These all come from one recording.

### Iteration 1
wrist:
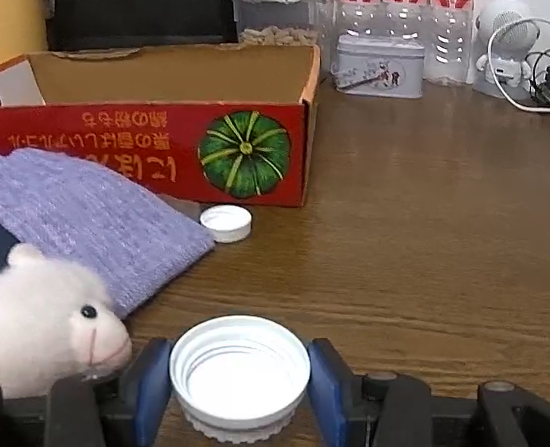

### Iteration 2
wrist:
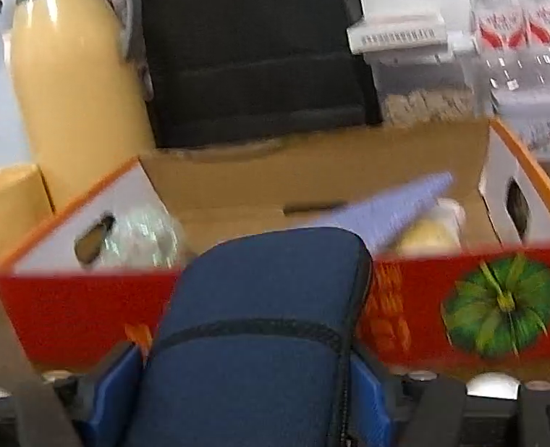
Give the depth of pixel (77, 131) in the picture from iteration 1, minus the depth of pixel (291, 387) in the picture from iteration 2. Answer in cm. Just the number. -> 22.8
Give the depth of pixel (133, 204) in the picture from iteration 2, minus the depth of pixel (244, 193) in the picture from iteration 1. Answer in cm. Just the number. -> 11.2
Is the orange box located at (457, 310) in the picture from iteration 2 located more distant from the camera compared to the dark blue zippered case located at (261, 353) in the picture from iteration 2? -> yes
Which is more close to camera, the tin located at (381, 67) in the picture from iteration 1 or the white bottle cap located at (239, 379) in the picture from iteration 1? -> white bottle cap
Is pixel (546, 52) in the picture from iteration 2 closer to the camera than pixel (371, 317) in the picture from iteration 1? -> no
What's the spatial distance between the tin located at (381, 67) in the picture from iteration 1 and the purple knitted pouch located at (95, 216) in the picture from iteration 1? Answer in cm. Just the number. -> 44.3
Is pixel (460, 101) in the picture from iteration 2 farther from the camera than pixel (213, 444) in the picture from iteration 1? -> yes
